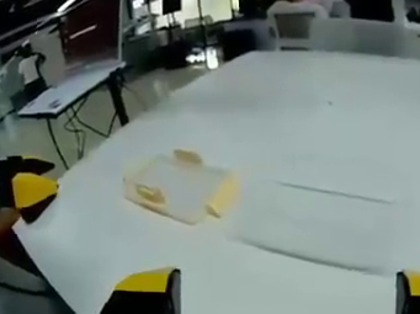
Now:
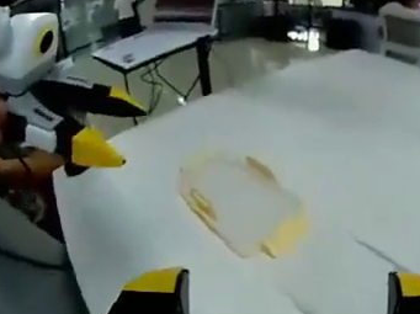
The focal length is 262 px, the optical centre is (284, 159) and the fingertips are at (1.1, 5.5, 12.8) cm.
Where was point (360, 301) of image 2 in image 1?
[302, 225]
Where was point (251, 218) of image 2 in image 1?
[192, 195]
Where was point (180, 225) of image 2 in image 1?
[133, 220]
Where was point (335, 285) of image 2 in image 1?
[276, 219]
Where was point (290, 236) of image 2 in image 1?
[227, 197]
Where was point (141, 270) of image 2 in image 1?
[127, 271]
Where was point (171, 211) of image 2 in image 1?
[122, 212]
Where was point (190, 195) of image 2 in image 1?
[136, 192]
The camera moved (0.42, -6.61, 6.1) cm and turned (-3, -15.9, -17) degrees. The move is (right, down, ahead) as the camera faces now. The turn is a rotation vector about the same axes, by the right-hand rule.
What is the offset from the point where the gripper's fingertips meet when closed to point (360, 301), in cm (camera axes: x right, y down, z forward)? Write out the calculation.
Same point in image 1: (302, 225)
Lens distortion: too large to triangulate
Depth: about 22.5 cm
Right of the camera: about 7.5 cm
Down from the camera: about 14.1 cm
Offset = (right, down, depth) - fingertips = (7.5, 14.1, 22.5) - (1.1, 5.5, 12.8) = (6.4, 8.6, 9.7) cm
Between the fingers? no
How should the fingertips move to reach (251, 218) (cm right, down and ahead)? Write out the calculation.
Same point in image 1: (192, 195)
Lens distortion: small
Corrected for the turn = (192, 195) rotated by (3, 15.9, 17) degrees = (263, 163)
Shift in y = 163 - 218 = -55 px
Pixels from centre = 163 - 159 = 4 px
Depth = (focal length * move down - pixels from centre * move ahead) / shift = (262 * (-6.61) - 4 * 6.1) / (-55) = (-1731.82 - 24.4) / (-55) = -1756.22 / (-55) = 31.9 cm
Right of the camera: about -4.1 cm
Down from the camera: about 7.4 cm
Offset = (right, down, depth) - fingertips = (-4.1, 7.4, 31.9) - (1.1, 5.5, 12.8) = (-5.2, 1.9, 19.1) cm
Between the fingers? no
